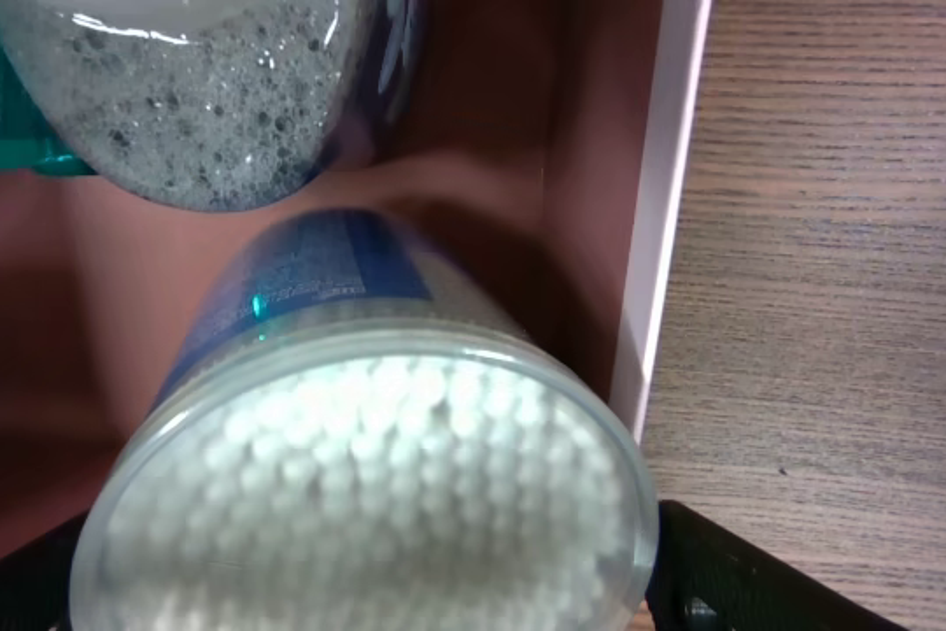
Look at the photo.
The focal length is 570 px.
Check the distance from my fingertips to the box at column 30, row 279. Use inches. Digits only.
6.2
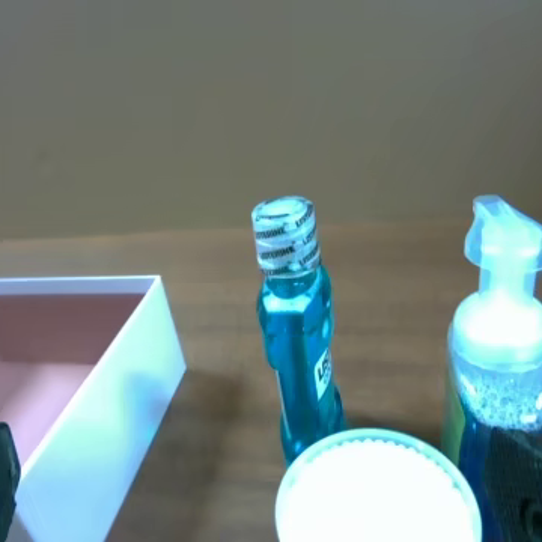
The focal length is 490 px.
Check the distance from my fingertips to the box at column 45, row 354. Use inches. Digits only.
15.8
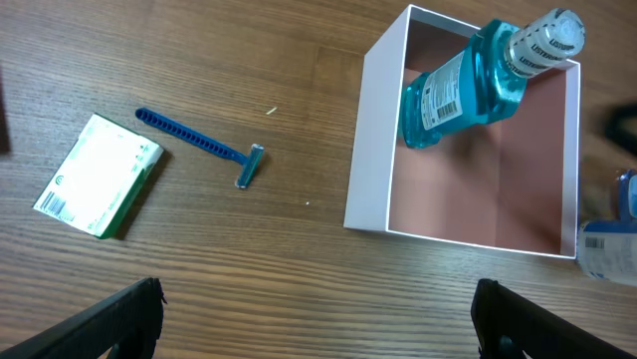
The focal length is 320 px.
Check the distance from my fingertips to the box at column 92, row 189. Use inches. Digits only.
9.3
